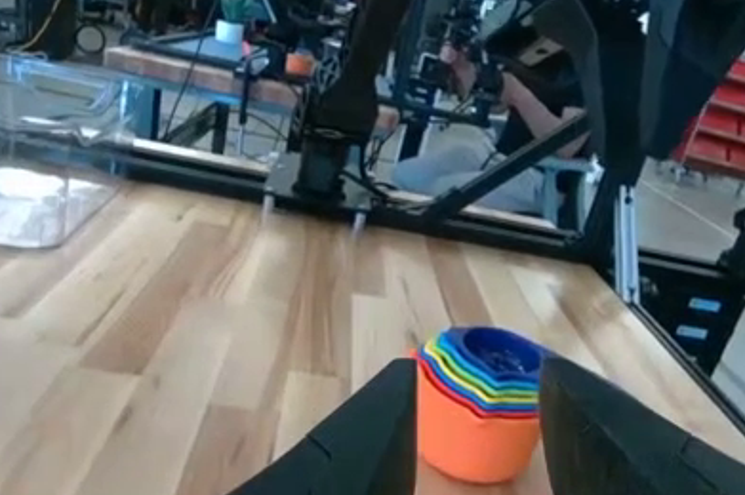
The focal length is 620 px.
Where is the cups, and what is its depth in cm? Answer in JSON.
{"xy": [477, 402], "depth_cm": 33.6}
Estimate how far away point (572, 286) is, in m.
0.723
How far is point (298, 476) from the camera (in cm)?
6.4
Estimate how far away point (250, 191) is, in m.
0.728
